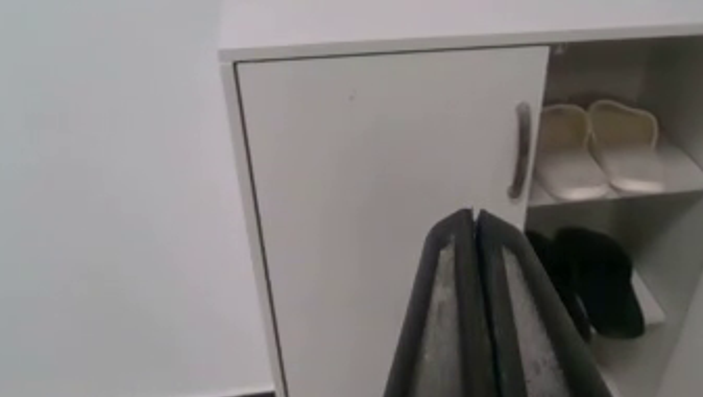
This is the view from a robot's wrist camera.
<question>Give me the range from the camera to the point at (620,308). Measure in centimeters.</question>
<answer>87.6 cm.</answer>
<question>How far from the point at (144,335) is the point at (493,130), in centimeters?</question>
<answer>69.1 cm.</answer>
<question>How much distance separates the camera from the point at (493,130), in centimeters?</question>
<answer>59.4 cm.</answer>
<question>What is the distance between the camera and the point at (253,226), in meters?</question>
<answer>0.599 m.</answer>
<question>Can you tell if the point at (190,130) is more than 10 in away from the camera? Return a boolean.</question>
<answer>True</answer>
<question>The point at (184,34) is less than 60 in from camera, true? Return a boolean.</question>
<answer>True</answer>
